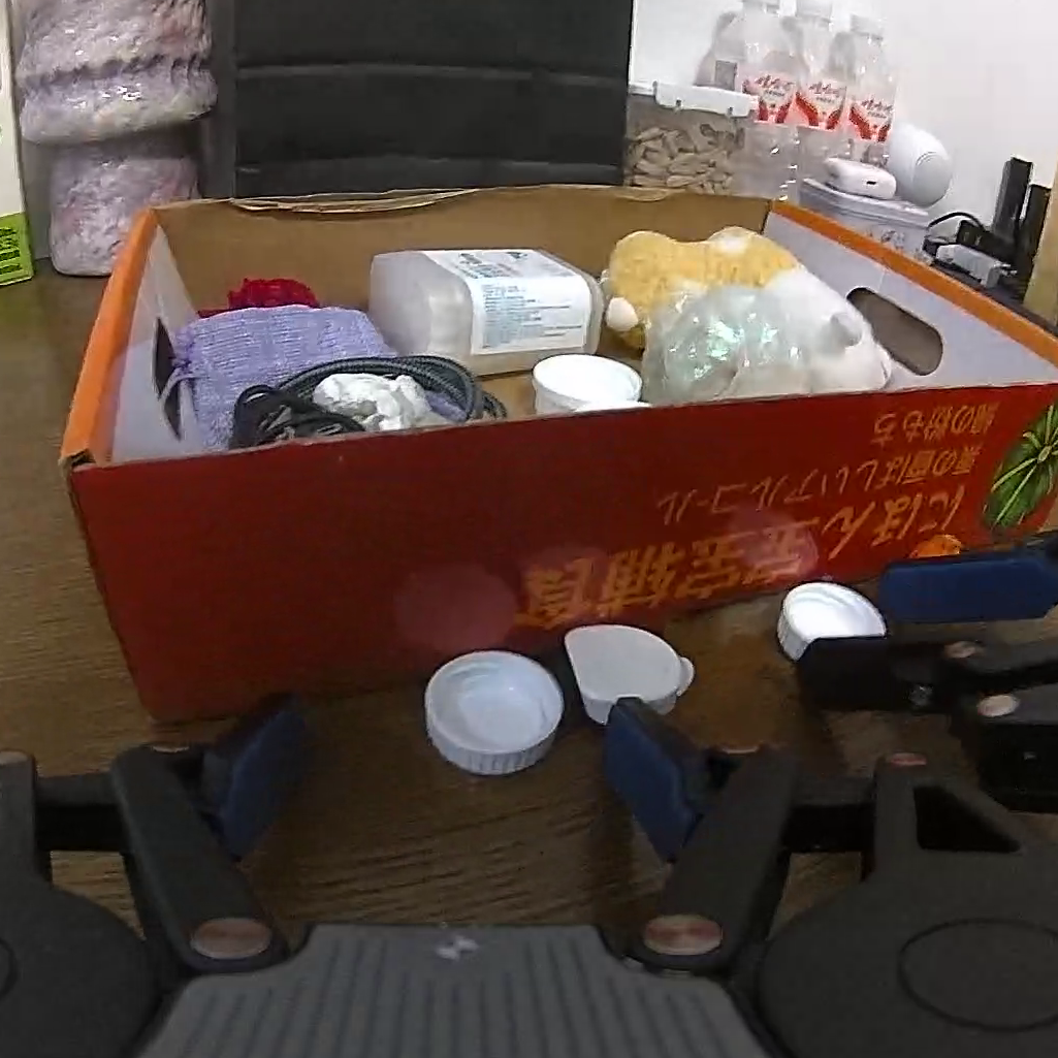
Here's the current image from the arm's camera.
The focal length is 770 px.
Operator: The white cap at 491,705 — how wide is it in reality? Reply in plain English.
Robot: The width across the white cap at 491,705 works out to 0.029 m.
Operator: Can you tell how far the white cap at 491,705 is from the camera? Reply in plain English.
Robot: The range from the camera to the white cap at 491,705 is 0.166 m.
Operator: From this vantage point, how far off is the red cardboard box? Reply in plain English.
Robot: From where the picture was taken, the red cardboard box is about 0.148 m away.
